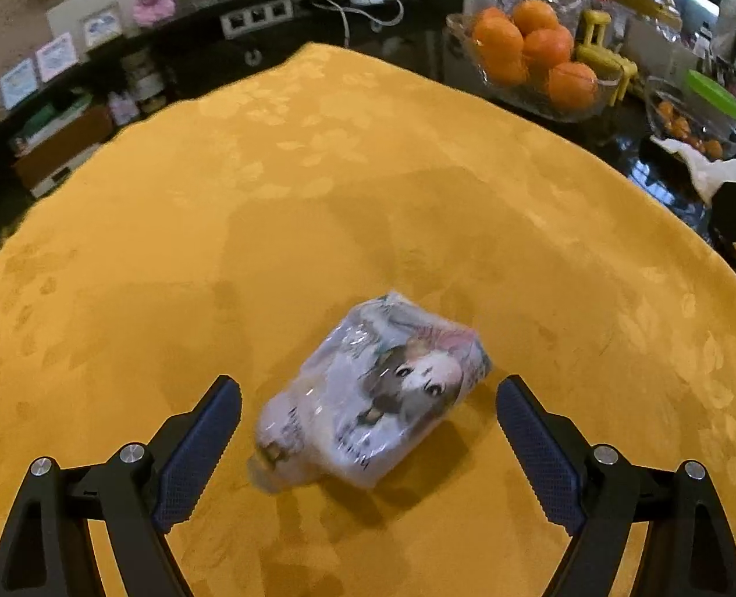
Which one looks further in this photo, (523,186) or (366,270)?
(523,186)

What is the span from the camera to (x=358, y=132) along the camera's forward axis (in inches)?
10.38

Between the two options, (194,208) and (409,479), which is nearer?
(409,479)

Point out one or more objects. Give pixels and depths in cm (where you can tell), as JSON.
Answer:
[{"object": "yellow tablecloth", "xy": [309, 203], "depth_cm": 21.8}, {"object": "dark sideboard", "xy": [76, 92]}]

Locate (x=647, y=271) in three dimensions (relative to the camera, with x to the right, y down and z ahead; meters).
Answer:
(0.174, -0.015, 0.174)

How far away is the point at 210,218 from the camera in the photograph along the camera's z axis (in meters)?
0.216

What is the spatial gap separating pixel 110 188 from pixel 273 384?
0.253 meters

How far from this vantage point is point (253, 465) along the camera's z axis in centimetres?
13.0

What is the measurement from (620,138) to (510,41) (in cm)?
16.8

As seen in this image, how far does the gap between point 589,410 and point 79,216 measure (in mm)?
386

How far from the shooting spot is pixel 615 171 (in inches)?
8.04

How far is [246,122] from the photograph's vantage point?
0.292 metres

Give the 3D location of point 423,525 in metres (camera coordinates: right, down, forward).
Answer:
(0.021, 0.086, 0.116)

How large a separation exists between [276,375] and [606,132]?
0.390 meters

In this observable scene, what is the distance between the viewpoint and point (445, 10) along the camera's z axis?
3.721 ft

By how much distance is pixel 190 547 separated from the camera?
10.9cm

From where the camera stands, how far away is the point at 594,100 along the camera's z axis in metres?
0.244

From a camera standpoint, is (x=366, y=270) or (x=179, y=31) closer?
(x=366, y=270)
